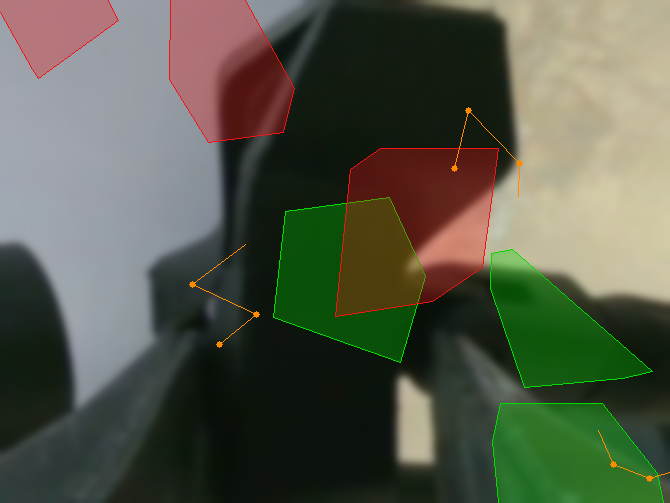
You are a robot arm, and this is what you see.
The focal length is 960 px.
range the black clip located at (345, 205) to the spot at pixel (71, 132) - 17 inches
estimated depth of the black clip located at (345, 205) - 5 inches
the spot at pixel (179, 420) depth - 4 inches
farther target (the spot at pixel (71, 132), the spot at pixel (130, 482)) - The spot at pixel (71, 132)
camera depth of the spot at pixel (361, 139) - 5 inches
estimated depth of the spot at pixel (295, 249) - 5 inches
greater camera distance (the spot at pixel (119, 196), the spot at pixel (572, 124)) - The spot at pixel (119, 196)
